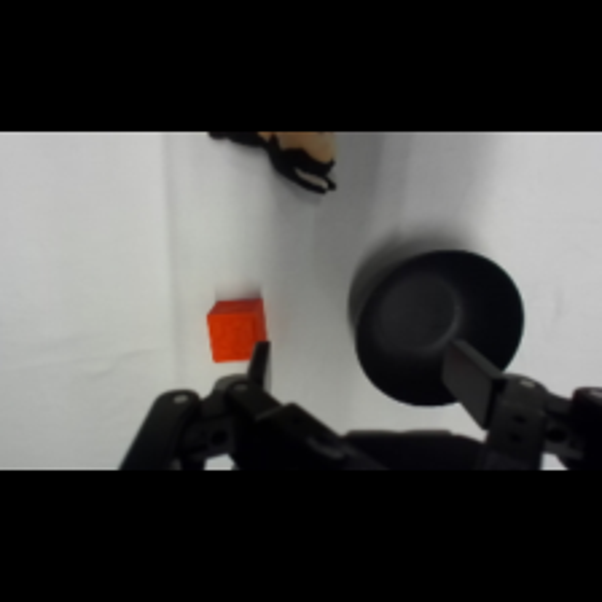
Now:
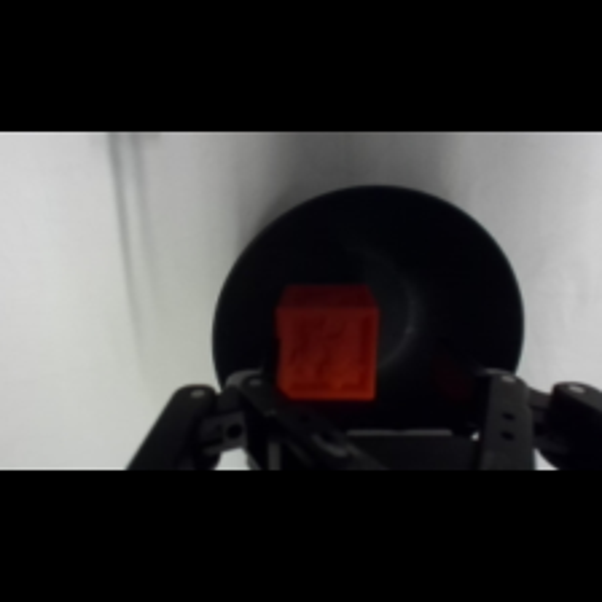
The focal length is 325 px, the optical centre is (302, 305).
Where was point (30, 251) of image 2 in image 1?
[233, 263]
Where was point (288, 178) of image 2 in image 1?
[392, 230]
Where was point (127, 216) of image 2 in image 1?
[294, 246]
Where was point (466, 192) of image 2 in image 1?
[494, 244]
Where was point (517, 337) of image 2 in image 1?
[517, 331]
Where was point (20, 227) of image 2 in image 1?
[229, 249]
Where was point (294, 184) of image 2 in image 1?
[394, 234]
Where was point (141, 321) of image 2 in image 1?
[291, 308]
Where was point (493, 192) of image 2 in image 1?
[510, 245]
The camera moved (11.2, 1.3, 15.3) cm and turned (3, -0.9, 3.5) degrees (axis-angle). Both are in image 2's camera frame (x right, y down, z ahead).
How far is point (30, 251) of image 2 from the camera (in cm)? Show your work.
In image 1: (233, 263)
Lens distortion: small
Corrected for the turn = (233, 263) rotated by (-3, 0.9, -3.5) degrees = (237, 284)
Parallax in x = 237 - 30 = 207 px
Pixels from centre = 237 - 302 = -65 px
Depth = (focal length × move right - pixels from centre × move ahead) / parallax = (325 × 11.2 - (-65) × 15.3) / 207 = (3640 - (-994.5)) / 207 = 4634.5 / 207 = 22.4 cm
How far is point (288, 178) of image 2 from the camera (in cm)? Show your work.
In image 1: (392, 230)
Lens distortion: small
Corrected for the turn = (392, 230) rotated by (-3, 0.9, -3.5) degrees = (392, 242)
Parallax in x = 392 - 288 = 104 px
Pixels from centre = 392 - 302 = 90 px
Depth = (focal length × move right - pixels from centre × move ahead) / parallax = (325 × 11.2 - 90 × 15.3) / 104 = (3640 - 1377) / 104 = 2263 / 104 = 21.8 cm
